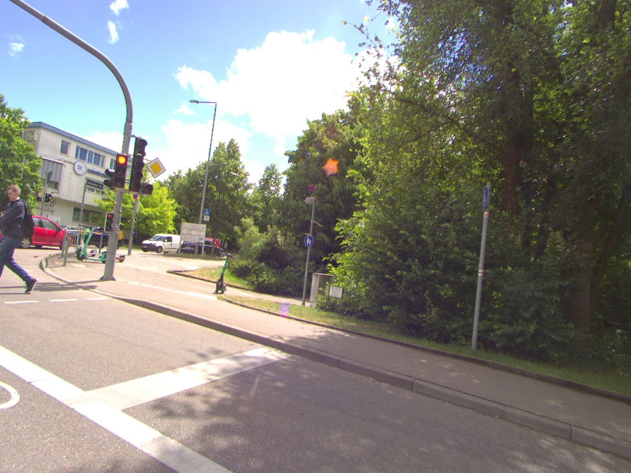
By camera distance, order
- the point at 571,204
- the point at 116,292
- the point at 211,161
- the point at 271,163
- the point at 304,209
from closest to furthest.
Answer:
the point at 571,204 < the point at 116,292 < the point at 304,209 < the point at 211,161 < the point at 271,163

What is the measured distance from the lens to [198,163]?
27.4 meters

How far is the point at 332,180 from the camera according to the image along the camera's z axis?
84.7ft

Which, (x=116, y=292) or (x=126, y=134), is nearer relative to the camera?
(x=116, y=292)

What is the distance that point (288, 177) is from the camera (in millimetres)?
29866

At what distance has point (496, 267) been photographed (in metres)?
8.00

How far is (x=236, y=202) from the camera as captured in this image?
27653mm

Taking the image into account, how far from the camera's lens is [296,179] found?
24460 mm

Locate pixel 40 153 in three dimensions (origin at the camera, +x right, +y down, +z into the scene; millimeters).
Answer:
(-27096, -7889, 36882)

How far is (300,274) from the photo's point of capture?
20761mm

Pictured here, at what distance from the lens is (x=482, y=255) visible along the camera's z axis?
8140 mm

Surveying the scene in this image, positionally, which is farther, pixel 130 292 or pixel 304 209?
pixel 304 209

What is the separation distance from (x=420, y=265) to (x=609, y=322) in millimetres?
6007

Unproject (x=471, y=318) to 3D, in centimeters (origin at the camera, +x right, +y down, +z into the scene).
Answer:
(322, 164, 824)

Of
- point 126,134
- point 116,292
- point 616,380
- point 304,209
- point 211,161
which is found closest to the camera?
point 616,380

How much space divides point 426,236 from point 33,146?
42.5 meters

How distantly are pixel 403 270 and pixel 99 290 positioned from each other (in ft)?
21.7

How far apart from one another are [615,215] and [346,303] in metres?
7.02

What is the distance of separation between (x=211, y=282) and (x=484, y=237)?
12.2 m

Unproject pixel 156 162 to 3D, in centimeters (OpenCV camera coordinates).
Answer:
(-433, -194, 1040)

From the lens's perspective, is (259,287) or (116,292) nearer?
(116,292)

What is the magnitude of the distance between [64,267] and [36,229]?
4660mm

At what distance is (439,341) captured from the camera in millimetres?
8469
